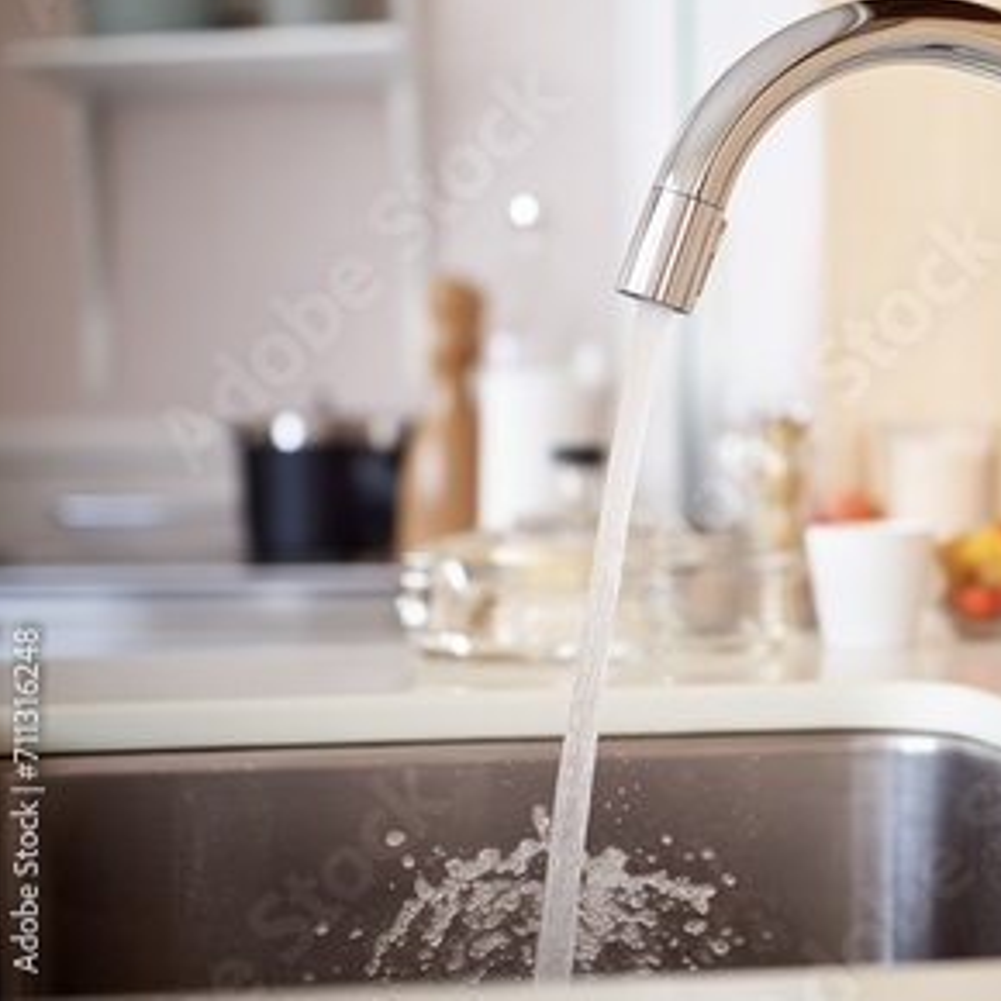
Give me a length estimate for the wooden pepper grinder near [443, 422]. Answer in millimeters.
265 mm

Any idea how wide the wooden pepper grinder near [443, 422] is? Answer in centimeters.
5.7 cm

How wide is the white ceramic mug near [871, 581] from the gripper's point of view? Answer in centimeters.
8.9 cm

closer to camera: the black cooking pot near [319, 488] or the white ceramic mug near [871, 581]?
The white ceramic mug

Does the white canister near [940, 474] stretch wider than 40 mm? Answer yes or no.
Yes

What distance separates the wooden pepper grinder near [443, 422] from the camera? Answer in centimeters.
353.2 cm

